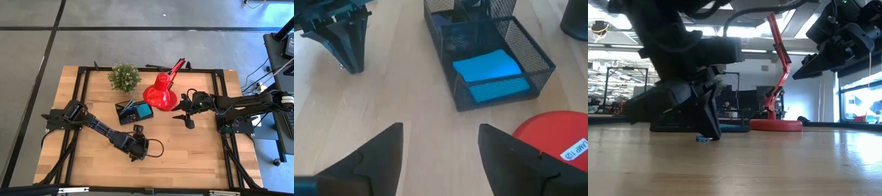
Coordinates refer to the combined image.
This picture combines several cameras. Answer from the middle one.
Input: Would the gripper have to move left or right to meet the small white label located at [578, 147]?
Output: Right
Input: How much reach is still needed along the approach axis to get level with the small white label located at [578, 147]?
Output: Approximately 8.3 cm
